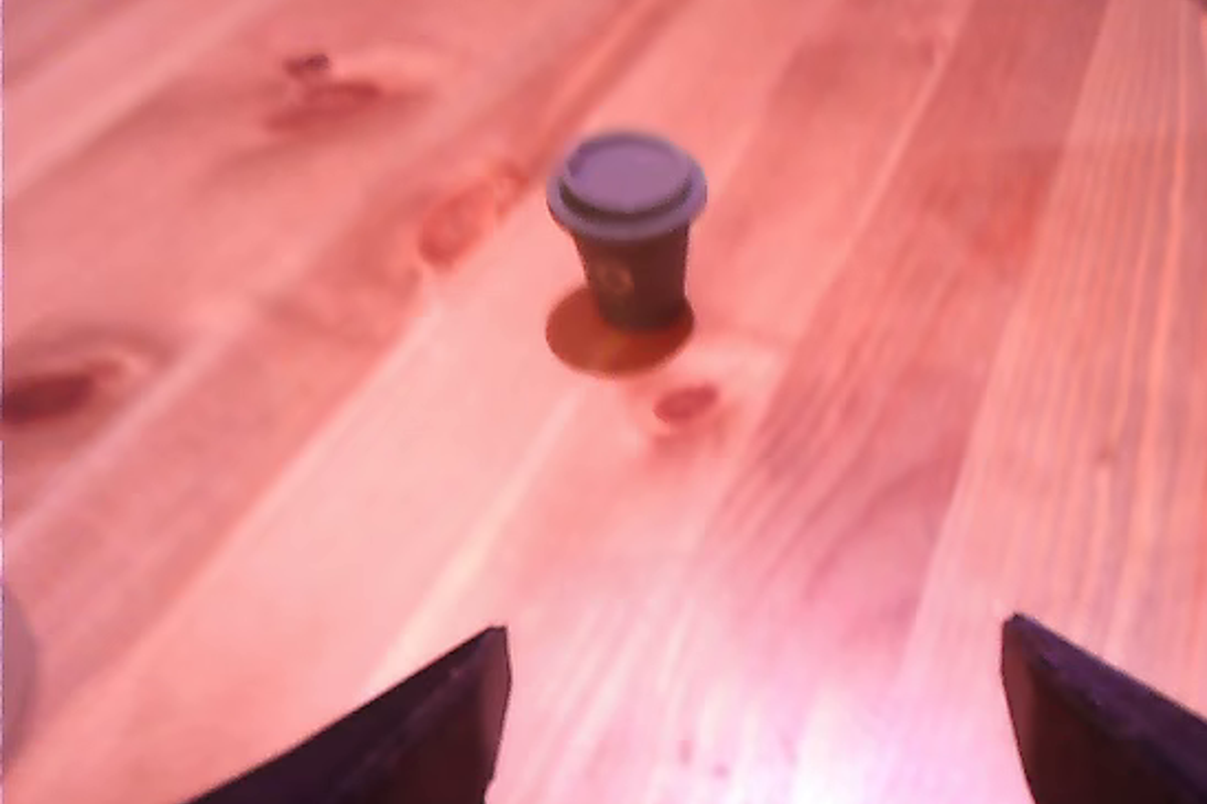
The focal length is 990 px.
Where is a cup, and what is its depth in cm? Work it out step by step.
Pixel: (624, 192)
Endpoints: (603, 316), (638, 132)
Span in the image = sqrt((638 - 603)**2 + (316 - 132)**2) = 187 px
Real span ~ 4.5 cm
Distance from the camera = focal length * real span / span in the image = 990 * 4.5 / 187 = 23.8 cm
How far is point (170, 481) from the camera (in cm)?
22.1
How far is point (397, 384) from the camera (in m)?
0.239
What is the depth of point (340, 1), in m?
0.360
